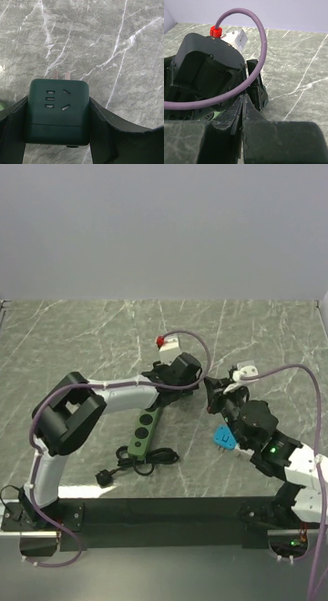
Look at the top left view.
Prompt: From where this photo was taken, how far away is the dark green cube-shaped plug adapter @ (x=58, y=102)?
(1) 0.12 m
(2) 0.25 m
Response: 1

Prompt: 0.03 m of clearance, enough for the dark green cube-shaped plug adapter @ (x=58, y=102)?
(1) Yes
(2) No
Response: 2

